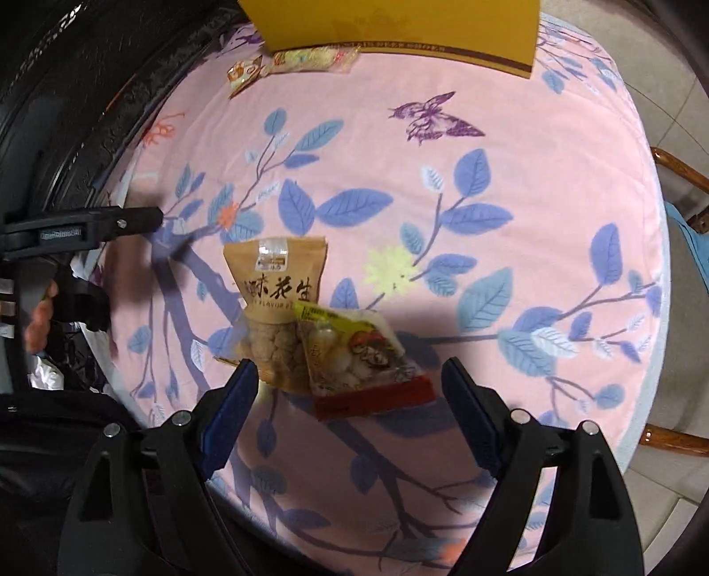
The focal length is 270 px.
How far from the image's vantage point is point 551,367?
121 millimetres

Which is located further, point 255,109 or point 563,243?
point 255,109

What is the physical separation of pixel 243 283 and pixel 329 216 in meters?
0.073

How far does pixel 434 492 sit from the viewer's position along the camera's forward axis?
0.122 meters

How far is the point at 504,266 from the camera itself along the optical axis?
14.3cm

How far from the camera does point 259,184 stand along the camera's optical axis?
20.8 centimetres

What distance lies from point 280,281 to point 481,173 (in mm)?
149

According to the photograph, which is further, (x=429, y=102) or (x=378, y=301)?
(x=429, y=102)

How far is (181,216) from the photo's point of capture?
0.232m

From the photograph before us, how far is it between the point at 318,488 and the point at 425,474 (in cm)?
6.9

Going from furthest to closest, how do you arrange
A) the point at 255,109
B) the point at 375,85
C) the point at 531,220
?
the point at 255,109, the point at 375,85, the point at 531,220

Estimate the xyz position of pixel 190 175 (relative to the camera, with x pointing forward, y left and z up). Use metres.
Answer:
(0.246, 0.180, 0.129)

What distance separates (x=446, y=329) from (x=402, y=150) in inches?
5.11

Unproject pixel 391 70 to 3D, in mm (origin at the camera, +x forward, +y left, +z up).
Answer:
(205, -39, 219)

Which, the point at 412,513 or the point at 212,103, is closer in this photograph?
the point at 412,513

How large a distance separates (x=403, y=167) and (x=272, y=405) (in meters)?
0.185

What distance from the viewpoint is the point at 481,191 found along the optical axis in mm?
156

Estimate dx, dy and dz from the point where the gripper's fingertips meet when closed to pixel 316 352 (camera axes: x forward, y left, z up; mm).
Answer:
(4, 19, 5)

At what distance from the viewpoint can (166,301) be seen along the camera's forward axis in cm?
21.0

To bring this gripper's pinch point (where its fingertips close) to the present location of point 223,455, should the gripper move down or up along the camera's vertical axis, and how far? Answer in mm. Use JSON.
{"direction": "down", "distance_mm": 18}

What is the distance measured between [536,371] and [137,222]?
10.32 inches

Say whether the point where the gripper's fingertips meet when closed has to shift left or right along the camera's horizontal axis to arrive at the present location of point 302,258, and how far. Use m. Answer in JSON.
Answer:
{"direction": "left", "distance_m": 0.030}

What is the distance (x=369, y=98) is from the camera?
7.92 inches

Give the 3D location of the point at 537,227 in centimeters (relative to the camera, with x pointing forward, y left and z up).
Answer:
(14.1, -11.8, 4.0)

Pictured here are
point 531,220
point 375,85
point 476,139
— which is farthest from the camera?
point 375,85

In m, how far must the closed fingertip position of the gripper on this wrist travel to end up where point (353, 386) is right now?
0.012

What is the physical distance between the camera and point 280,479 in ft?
0.484
